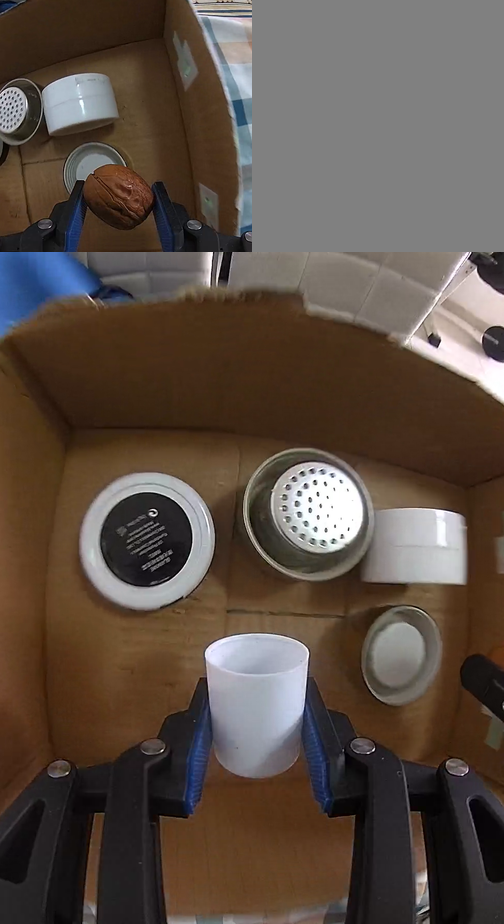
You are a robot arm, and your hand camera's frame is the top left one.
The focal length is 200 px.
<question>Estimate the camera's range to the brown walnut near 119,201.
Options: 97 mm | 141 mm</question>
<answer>97 mm</answer>
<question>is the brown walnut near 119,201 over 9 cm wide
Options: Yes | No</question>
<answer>No</answer>
